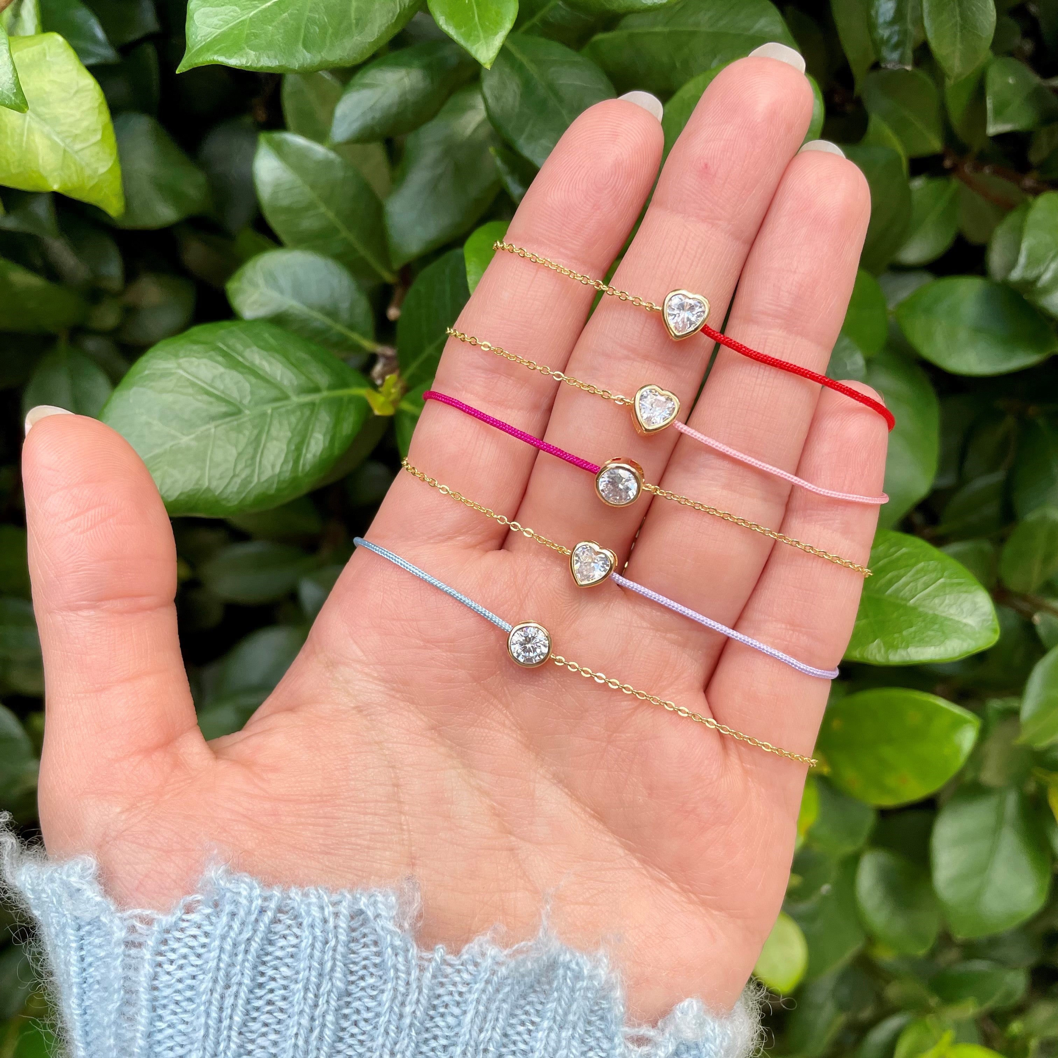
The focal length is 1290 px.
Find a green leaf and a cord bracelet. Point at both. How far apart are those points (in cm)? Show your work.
Green leaf: at (238, 416), depth ≈ 20.6 cm
Cord bracelet: at (540, 654), depth ≈ 20.7 cm
Difference in the image plane ≈ 6.1 cm
Depth difference = 20.7 - 20.6 = 0.1 cm
Straight-line distance = sqrt(difference in the image plane^2 + depth difference^2) = sqrt(6.1^2 + 0.1^2) = 6.1 cm
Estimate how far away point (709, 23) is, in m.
0.21
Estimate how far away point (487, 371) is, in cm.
21.1
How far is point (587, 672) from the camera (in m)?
0.21
